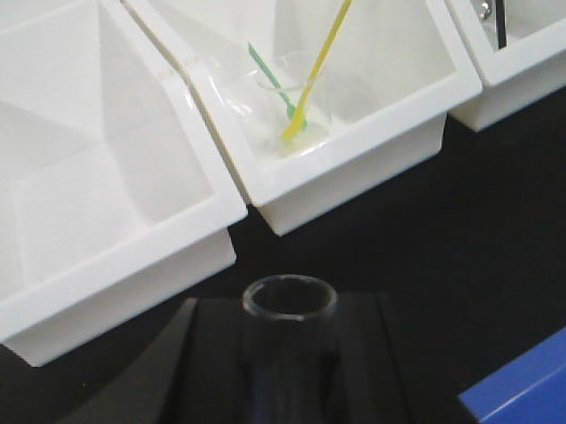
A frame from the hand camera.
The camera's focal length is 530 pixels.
**Tell me the distance from the camera to the spot at pixel 406,245. (Unit: inches) Format: JSON**
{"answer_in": 12.4}

**If you measured from the camera, would the spot at pixel 311,377 or the spot at pixel 319,70 be closer? Format: JSON**
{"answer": "spot at pixel 311,377"}

**How much farther than the spot at pixel 119,274 is the spot at pixel 432,70 from the camera (inches)? Format: JSON**
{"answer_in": 2.2}

**How far is the spot at pixel 150,301 from me, looking through this camera (inches)? Format: JSON**
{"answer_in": 12.4}

**How far does the spot at pixel 158,44 lie from the point of view of this shot (inches)? Format: JSON**
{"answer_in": 13.7}

**Distance, the spot at pixel 406,245 to the spot at pixel 150,301 (inches)? Format: JSON**
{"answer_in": 6.1}

